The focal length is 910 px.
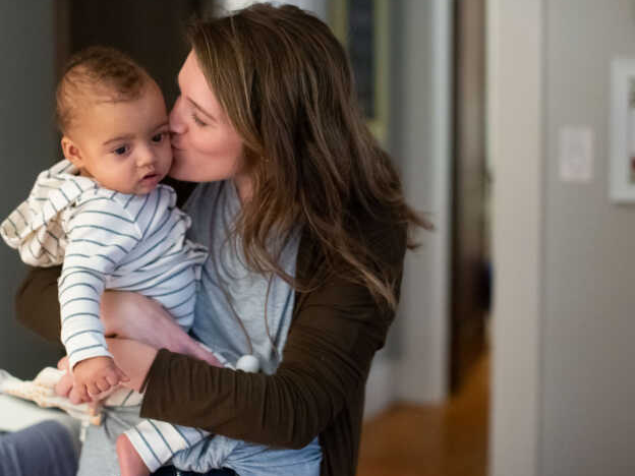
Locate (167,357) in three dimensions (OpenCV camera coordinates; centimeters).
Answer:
(-19, 15, 111)

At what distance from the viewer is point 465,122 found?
446cm

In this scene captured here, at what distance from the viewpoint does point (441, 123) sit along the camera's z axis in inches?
167

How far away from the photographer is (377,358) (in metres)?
4.21

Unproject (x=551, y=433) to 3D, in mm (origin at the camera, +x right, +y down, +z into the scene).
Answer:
(675, 567, 2682)

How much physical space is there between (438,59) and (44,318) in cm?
326

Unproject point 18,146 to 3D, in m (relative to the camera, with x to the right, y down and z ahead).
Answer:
(-0.49, -0.15, 1.45)

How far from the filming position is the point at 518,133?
8.57 feet

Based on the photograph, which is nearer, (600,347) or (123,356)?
(123,356)

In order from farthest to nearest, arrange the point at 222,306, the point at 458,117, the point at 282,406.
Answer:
the point at 458,117 → the point at 222,306 → the point at 282,406

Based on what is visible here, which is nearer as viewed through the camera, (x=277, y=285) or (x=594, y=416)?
(x=277, y=285)

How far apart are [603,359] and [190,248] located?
1.67 meters

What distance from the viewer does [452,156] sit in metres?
4.34

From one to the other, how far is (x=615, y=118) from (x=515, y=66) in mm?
306

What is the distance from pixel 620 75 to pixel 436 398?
222cm

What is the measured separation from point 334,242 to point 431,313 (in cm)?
318

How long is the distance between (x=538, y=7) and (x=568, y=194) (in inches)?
20.9

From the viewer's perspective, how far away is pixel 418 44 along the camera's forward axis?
4240mm

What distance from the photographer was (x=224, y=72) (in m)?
1.20

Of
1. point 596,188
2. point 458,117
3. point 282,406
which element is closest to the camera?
point 282,406

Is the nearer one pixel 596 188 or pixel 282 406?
pixel 282 406

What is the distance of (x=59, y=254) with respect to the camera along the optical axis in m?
1.27

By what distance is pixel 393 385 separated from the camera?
4.41 meters
